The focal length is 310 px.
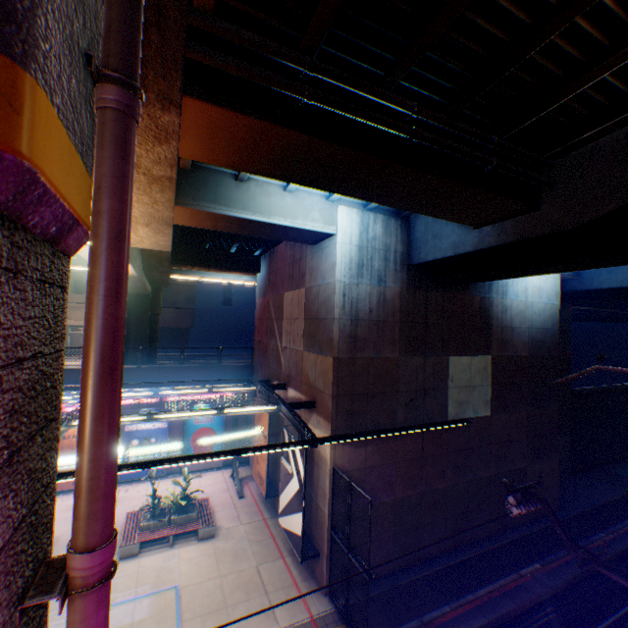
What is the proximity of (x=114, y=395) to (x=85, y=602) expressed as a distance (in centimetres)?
111

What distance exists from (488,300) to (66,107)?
17790mm

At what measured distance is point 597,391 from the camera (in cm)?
2411

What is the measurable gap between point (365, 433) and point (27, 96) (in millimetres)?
11284

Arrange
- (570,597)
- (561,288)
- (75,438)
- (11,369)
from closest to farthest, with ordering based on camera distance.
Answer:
(11,369) → (570,597) → (75,438) → (561,288)

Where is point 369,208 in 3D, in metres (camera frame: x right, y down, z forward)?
(2.27, -4.32, 12.86)

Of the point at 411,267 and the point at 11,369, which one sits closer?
the point at 11,369

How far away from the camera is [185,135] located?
6152mm

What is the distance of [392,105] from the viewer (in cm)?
653

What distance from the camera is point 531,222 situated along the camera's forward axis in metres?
9.25

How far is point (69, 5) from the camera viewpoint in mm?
1426

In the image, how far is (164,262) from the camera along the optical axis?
57.8ft

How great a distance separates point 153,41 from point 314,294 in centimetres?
1102

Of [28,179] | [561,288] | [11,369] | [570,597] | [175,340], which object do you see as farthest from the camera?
[175,340]

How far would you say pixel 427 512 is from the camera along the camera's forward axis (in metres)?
14.2

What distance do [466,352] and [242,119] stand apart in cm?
1418

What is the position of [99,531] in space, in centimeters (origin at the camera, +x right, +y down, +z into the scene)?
(-119, 121, 175)

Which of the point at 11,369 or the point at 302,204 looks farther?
the point at 302,204

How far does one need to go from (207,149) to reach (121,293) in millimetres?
5945

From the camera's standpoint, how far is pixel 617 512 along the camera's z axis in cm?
1828

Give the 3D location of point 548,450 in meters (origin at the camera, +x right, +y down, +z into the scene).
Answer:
(13.47, 7.88, 18.08)

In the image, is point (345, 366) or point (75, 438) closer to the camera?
point (345, 366)

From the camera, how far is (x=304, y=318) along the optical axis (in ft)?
49.1
